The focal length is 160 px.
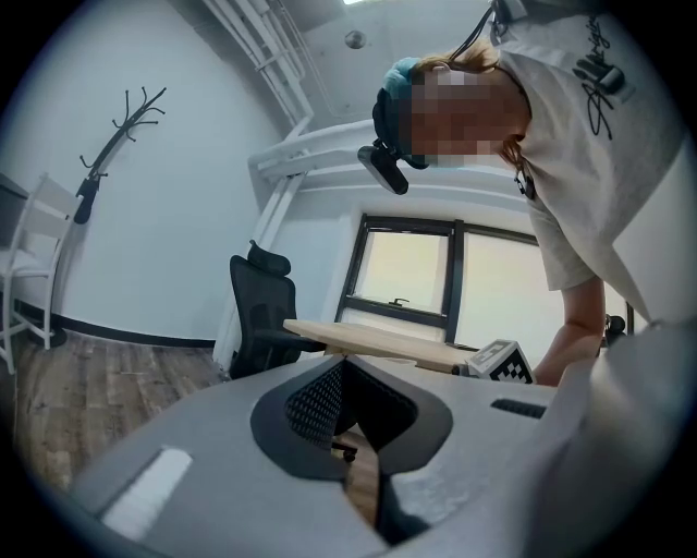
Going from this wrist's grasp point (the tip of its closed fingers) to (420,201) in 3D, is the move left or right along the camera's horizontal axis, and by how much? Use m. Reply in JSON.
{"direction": "right", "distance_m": 0.618}

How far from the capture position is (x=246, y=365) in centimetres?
59.0

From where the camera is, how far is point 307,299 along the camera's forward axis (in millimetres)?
1262

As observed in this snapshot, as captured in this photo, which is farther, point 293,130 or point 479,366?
point 293,130

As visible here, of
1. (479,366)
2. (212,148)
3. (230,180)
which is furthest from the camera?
(230,180)

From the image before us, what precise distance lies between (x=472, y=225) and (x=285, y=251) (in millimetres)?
1761

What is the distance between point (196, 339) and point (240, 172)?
174.5 cm

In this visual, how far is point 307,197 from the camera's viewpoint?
1674 mm

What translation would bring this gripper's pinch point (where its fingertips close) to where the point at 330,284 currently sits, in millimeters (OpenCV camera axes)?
(-120, 33, 1126)

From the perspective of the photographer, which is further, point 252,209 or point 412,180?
point 252,209

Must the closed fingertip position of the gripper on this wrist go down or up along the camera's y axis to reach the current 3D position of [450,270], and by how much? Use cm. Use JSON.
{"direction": "up", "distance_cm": 7.6}

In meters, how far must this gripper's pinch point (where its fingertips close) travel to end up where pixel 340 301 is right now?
1.345

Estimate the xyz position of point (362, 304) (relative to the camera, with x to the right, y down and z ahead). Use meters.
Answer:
(0.145, 0.270, 1.409)

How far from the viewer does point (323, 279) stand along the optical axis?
1269 millimetres

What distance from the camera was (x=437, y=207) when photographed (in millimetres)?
1236

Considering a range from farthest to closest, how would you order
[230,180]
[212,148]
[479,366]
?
[230,180], [212,148], [479,366]

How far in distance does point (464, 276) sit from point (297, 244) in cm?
150.4

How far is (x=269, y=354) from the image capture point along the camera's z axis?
0.437 metres

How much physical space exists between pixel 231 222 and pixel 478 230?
237.7 centimetres

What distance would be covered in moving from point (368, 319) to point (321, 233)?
2.819 ft

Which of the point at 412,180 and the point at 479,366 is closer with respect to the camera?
the point at 479,366

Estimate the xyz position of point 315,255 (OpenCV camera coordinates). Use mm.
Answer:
(-254, -153, 1377)

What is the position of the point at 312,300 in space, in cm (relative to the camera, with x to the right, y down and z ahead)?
(-25.7, 20.6, 124.8)

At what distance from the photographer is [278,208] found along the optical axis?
1408 millimetres

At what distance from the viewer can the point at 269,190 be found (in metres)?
1.786

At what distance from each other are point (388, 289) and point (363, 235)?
0.578m

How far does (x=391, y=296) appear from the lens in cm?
139.8
